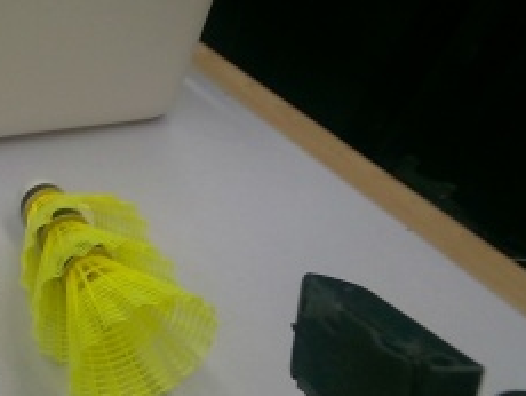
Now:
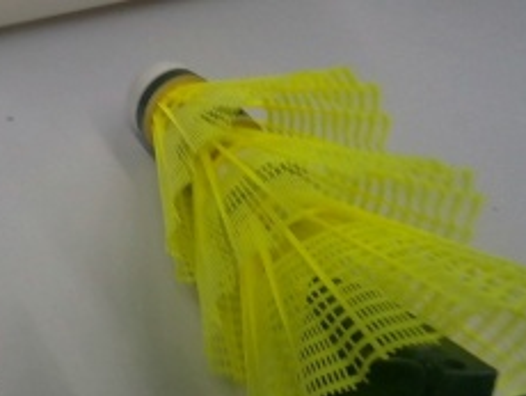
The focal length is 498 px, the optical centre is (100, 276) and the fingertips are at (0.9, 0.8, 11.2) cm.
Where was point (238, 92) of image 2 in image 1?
[74, 200]
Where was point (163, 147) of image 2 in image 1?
[30, 229]
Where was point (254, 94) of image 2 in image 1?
[77, 204]
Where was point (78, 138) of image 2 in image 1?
out of view
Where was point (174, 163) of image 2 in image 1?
[35, 239]
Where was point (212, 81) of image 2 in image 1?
[65, 192]
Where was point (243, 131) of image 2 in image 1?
[75, 223]
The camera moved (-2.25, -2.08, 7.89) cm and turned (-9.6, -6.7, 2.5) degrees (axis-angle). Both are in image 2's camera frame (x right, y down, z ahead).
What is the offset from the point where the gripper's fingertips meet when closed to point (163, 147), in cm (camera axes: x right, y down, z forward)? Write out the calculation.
In image 1: (30, 229)
Lens distortion: small
With the camera's turn undone = (30, 229) rotated by (9.6, 6.7, -2.5) degrees = (84, 145)
Parallax in x = 84 - 163 = -79 px
Pixels from centre = 84 - 100 = -16 px
Depth = (focal length * move right - pixels from centre * move ahead) / parallax = (498 * (-2.25) - (-16) * 7.89) / (-79) = (-1120.5 - (-126.24)) / (-79) = -994.26 / (-79) = 12.6 cm
Right of the camera = (x - centre x) * depth / focal length = (163 - 100) * 12.6 / 498 = 1.6 cm
Down from the camera = (y - centre y) * depth / focal length = (147 - 276) * 12.6 / 498 = -3.3 cm
Offset = (right, down, depth) - fingertips = (1.6, -3.3, 12.6) - (0.9, 0.8, 11.2) = (0.7, -4.1, 1.4) cm
Would closing now pinch that exact spot? no
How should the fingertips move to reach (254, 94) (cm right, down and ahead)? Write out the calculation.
In image 1: (77, 204)
Lens distortion: small
With the camera's turn undone = (77, 204) rotated by (9.6, 6.7, -2.5) degrees = (131, 115)
Parallax in x = 131 - 254 = -123 px
Pixels from centre = 131 - 100 = 31 px
Depth = (focal length * move right - pixels from centre * move ahead) / parallax = (498 * (-2.25) - 31 * 7.89) / (-123) = (-1120.5 - 244.59) / (-123) = -1365.09 / (-123) = 11.1 cm
Right of the camera = (x - centre x) * depth / focal length = (254 - 100) * 11.1 / 498 = 3.4 cm
Down from the camera = (y - centre y) * depth / focal length = (94 - 276) * 11.1 / 498 = -4.1 cm
Offset = (right, down, depth) - fingertips = (3.4, -4.1, 11.1) - (0.9, 0.8, 11.2) = (2.5, -4.9, -0.1) cm
Would closing now pinch that exact spot? no
